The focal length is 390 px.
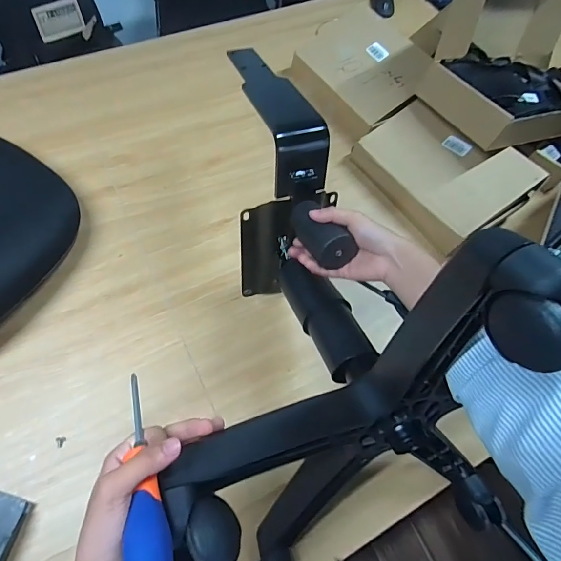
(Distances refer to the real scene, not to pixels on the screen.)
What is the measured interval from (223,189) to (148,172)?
17.7 centimetres

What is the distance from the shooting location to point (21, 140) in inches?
28.97

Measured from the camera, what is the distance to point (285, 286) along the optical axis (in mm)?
635

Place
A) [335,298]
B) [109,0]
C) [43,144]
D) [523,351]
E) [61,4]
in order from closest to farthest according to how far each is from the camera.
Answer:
[523,351]
[335,298]
[43,144]
[61,4]
[109,0]

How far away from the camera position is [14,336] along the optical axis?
62.7 cm

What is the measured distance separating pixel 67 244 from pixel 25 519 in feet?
1.409

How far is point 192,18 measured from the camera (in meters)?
1.903

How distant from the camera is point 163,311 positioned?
27.54 inches

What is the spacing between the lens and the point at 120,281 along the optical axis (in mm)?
699

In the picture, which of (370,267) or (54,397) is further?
(54,397)

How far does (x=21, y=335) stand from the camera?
63.0 centimetres

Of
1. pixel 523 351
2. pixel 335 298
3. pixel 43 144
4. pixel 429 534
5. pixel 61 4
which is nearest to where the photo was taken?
pixel 523 351

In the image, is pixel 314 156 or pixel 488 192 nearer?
pixel 314 156

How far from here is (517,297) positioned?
0.258m

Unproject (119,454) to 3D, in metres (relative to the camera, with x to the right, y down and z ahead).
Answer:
(-0.137, 0.145, 0.323)

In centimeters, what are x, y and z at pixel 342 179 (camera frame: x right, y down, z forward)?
(13.1, -23.2, 88.3)

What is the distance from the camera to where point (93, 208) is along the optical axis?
29.26 inches

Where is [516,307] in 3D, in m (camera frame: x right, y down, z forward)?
(0.138, 0.014, 0.260)

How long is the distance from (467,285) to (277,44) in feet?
3.139

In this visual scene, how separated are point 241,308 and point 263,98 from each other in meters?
0.369

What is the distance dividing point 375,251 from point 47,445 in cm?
56.0

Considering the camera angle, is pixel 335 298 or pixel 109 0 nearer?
pixel 335 298

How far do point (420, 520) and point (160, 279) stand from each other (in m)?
1.211
